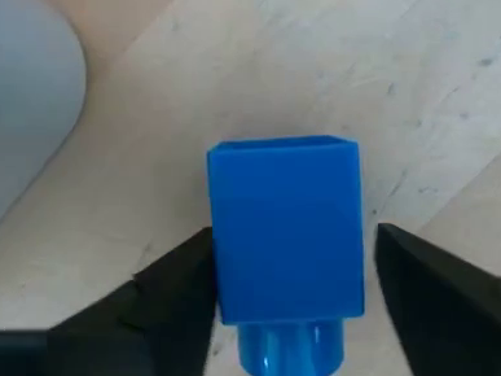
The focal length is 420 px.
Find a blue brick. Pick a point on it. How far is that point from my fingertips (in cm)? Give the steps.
Where the fingertips would meet: pixel (295, 238), depth ≈ 11.0 cm
Blue brick: pixel (285, 232), depth ≈ 8.5 cm
Ahead = object depth - fingertip depth = 8.5 - 11.0 = -2.5 cm
Right of the fingertips ≈ -0.4 cm
Down from the fingertips ≈ -0.5 cm
Straight-line distance = √(ahead² + right² + down²) = √((-2.5)² + (-0.4)² + (-0.5)²) = 2.6 cm
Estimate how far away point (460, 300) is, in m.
0.07
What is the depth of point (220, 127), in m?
0.11
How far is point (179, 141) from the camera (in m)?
0.11
